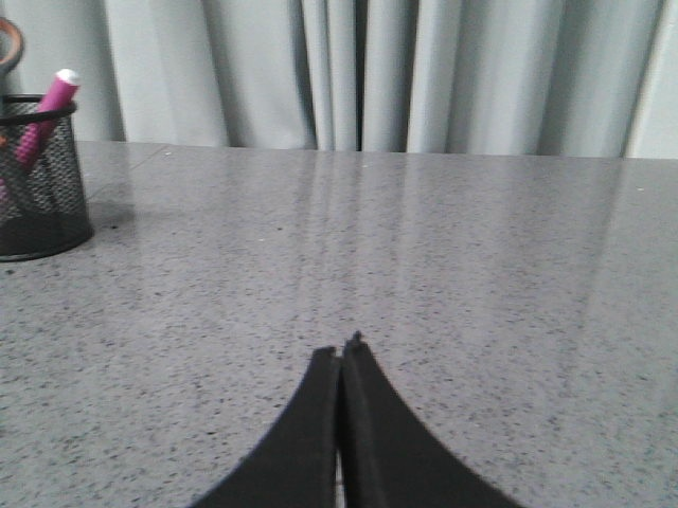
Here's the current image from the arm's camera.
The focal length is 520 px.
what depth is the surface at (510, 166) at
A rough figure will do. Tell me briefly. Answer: It's about 59 cm away.
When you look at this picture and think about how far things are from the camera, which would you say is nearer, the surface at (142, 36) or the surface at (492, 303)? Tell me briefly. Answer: The surface at (492, 303) is closer.
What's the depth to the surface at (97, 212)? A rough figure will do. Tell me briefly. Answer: Approximately 44 cm.
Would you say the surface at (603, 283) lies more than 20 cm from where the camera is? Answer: Yes
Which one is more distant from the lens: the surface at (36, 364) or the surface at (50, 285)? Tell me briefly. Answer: Farther: the surface at (50, 285)
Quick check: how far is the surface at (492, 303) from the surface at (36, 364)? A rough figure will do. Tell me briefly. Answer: Approximately 25 cm.
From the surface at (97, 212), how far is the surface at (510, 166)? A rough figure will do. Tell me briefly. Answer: Close to 43 cm.
